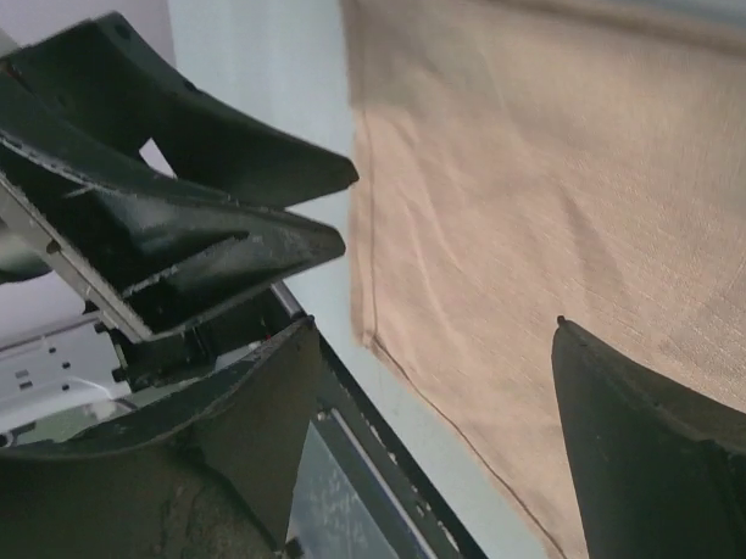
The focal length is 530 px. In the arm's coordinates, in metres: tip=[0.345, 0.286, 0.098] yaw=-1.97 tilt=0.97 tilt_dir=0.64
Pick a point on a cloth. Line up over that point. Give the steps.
Cloth: pixel (651, 218)
Where the gripper would land: (615, 248)
Gap right in the picture ≈ 0.012 m
Gap up in the picture ≈ 0.015 m
Picture right, in the arm's axes = (cos(yaw), sin(yaw)) = (cos(-1.97), sin(-1.97)) = (-0.389, -0.921)
Picture up, in the arm's axes = (-sin(yaw), cos(yaw)) = (0.921, -0.389)
Move = gap right × picture right + gap up × picture up = 0.012 × (-0.389, -0.921) + 0.015 × (0.921, -0.389) = (0.009, -0.017) m
Target = tip + move = (0.345, 0.286) + (0.009, -0.017) = (0.354, 0.269) m
Distance to move = √(0.009² + (-0.017)²) = 0.019 m
Lined up before the move (within 0.02 m)? 0.019 < 0.02, so yes
